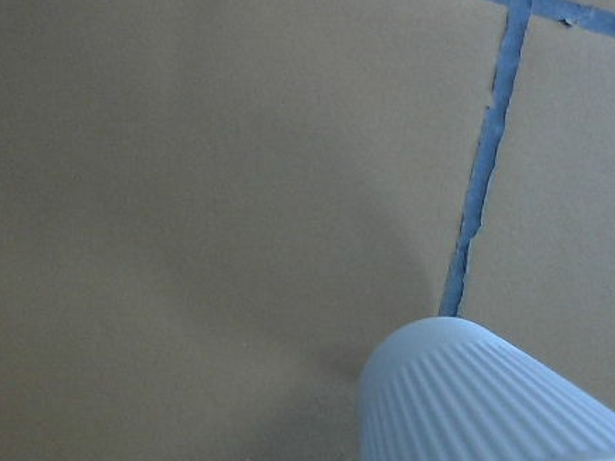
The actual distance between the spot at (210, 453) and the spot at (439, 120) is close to 0.162 meters.
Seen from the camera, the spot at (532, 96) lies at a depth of 0.270 meters.
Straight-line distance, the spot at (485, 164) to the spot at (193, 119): 0.120 meters.
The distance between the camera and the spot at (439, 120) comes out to 0.265 meters.
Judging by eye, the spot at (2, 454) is 0.251 meters from the camera.
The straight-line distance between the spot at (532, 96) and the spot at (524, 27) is 0.029 meters.
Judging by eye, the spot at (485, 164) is 0.270 meters from the camera.
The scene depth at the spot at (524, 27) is 0.267 meters.
